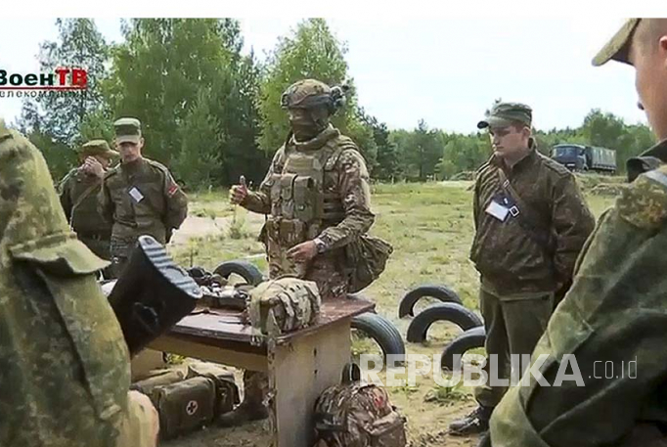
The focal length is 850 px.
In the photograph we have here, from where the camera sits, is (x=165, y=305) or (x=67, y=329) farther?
(x=165, y=305)

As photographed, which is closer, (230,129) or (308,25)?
(308,25)

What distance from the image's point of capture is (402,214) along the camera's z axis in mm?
3129

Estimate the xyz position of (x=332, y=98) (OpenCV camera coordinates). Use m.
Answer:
(-0.01, -0.42, 2.85)

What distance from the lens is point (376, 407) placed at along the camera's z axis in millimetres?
2795

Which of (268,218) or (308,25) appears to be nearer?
(308,25)

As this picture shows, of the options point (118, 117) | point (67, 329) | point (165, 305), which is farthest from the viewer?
point (118, 117)

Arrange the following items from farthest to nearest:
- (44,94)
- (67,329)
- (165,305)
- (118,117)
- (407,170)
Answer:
(407,170), (118,117), (44,94), (165,305), (67,329)

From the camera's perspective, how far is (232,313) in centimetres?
288

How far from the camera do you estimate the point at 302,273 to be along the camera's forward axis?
347cm

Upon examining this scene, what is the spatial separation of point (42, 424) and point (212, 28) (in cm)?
132

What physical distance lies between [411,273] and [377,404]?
544 millimetres

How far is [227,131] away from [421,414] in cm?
112

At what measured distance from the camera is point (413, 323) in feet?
10.3

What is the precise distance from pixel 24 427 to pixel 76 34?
118 centimetres

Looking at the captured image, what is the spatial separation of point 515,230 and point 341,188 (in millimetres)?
756

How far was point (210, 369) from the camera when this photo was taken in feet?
11.6

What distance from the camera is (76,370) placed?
1277 millimetres

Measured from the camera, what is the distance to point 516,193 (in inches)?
118

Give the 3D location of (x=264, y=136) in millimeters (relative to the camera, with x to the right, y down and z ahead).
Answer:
(-249, -314, 3075)

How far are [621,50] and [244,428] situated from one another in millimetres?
1883

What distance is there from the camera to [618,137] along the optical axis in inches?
91.0

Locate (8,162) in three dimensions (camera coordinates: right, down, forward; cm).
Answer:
(-50, -9, 129)
